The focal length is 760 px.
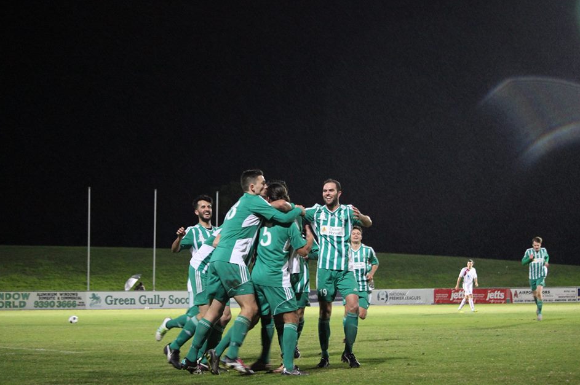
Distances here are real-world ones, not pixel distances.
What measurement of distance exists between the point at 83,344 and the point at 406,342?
6446 mm

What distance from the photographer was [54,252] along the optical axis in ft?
213

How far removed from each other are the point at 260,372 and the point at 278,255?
1.56m

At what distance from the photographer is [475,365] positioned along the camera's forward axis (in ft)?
33.4

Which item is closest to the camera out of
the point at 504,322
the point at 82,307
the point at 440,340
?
the point at 440,340

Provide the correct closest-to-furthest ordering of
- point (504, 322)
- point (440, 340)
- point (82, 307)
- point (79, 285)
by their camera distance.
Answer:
point (440, 340) → point (504, 322) → point (82, 307) → point (79, 285)

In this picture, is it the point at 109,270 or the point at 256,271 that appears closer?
the point at 256,271

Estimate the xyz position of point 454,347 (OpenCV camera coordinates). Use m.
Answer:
(2.88, 2.72, 13.23)

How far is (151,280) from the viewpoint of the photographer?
2245 inches

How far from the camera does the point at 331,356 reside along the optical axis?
12.3 meters

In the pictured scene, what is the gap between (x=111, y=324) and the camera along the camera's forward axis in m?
24.1

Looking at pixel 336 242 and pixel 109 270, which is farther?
pixel 109 270

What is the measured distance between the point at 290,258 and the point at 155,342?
232 inches

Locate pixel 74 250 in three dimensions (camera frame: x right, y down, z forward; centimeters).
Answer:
(-1901, 509, 6657)

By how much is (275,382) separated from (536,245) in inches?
679

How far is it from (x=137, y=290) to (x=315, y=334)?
94.5 ft

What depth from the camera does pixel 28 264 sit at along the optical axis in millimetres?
59383

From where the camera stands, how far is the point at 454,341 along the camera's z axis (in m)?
14.9

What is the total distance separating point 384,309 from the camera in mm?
37873

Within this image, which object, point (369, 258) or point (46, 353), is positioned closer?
point (46, 353)

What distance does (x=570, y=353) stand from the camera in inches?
462

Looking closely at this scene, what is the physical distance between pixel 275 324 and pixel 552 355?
180 inches

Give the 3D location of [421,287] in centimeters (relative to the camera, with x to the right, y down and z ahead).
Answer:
(1065, 767, 6118)
